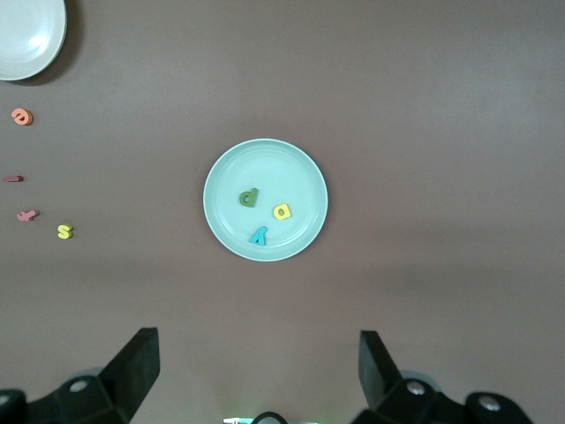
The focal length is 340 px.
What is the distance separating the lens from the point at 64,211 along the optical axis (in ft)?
1.92

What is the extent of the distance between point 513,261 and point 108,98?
72.3cm

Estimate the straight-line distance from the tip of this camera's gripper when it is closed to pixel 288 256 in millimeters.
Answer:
400

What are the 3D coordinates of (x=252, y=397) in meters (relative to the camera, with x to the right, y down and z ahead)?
(-0.063, 0.352, 0.650)

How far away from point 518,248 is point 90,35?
77.2 centimetres

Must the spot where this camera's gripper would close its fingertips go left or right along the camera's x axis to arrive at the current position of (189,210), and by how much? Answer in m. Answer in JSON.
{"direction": "left", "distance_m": 0.150}

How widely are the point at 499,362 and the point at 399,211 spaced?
1.128 ft

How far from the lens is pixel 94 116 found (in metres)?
0.55

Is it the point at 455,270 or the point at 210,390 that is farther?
the point at 210,390

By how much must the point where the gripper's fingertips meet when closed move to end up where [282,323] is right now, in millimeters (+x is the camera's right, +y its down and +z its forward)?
(8, 139, 451)

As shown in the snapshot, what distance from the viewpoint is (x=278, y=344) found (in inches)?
24.57

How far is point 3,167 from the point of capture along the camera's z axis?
569 mm

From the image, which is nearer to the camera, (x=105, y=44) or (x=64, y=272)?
(x=105, y=44)

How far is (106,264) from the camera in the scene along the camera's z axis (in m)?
0.60

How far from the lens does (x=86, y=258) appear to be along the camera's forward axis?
1.973 ft

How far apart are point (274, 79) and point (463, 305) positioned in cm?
50.0

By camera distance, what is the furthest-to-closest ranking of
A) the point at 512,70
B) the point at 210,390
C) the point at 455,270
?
the point at 210,390, the point at 455,270, the point at 512,70

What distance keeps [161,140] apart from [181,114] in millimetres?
54

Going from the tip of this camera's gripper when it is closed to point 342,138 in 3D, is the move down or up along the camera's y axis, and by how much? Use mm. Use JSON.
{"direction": "up", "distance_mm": 179}

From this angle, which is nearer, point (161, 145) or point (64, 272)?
point (161, 145)

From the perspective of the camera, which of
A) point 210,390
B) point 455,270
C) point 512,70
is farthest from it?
point 210,390

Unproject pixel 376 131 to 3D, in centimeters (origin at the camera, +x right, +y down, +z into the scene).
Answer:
(14.5, -13.0, 54.0)

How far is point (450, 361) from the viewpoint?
619mm

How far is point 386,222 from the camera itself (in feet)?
1.87

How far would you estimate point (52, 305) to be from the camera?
622mm

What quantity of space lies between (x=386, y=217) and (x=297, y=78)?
26.5 centimetres

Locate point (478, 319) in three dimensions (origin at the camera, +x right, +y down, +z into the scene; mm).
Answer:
(344, 188, 600)
